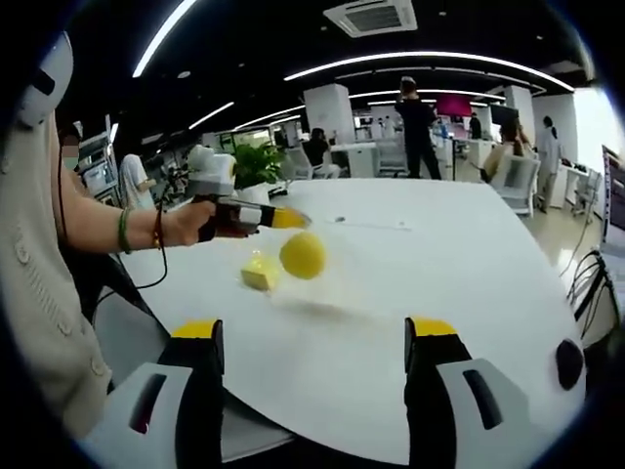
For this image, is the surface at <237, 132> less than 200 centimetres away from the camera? No.
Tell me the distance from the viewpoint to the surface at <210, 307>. 0.412 metres from the camera.
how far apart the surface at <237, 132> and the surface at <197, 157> About 6.112 metres.
